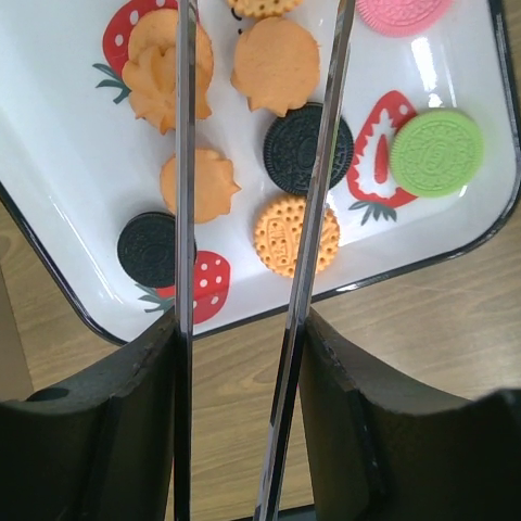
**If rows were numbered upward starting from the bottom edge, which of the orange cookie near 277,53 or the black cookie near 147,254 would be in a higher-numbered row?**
The orange cookie

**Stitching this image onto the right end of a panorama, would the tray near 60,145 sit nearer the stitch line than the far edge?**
Yes

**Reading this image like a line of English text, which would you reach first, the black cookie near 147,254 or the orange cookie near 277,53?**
The black cookie

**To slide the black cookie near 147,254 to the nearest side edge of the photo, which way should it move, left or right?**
Left

